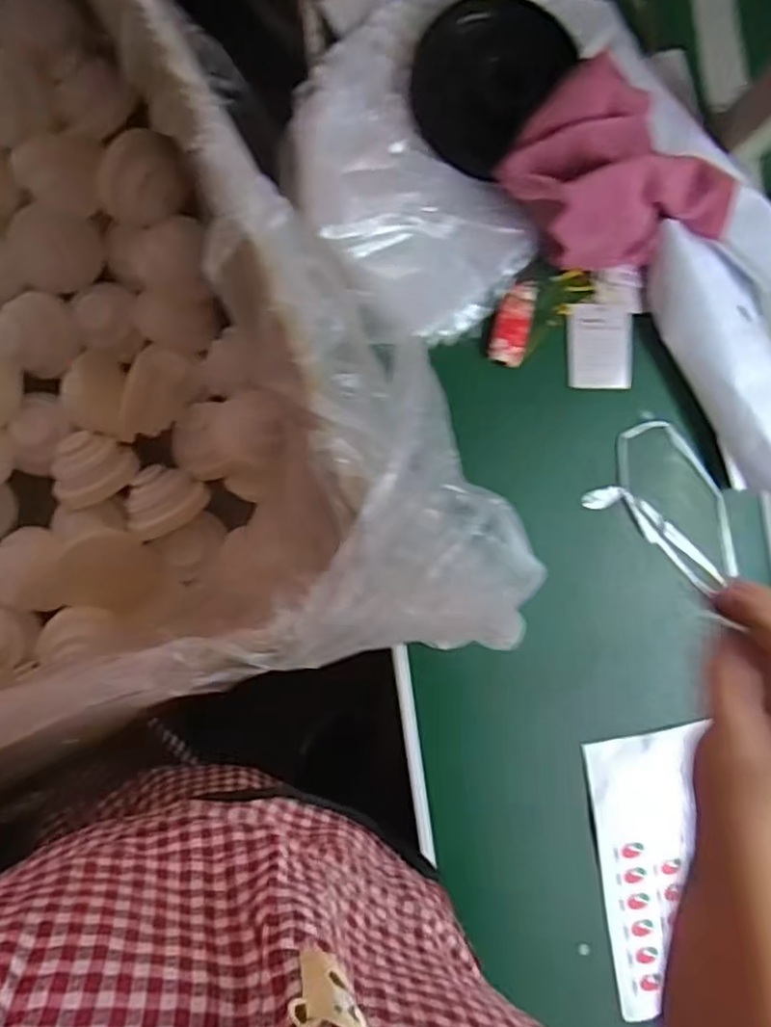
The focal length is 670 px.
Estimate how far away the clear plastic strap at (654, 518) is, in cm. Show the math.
Endpoints: (581, 501), (716, 613)
True size ≈ 14.8 cm
Size in pixels = √((716 − 581)² + (613 − 501)²) = 175 px
Depth = focal length × true size ÷ size in pixels = 670 × 14.8 ÷ 175 = 56.7 cm
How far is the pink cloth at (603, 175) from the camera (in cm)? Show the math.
Endpoints: (559, 85), (718, 240)
True size ≈ 17.3 cm
Size in pixels = √((718 − 559)² + (240 − 85)²) = 222 px
Depth = focal length × true size ÷ size in pixels = 670 × 17.3 ÷ 222 = 52.2 cm
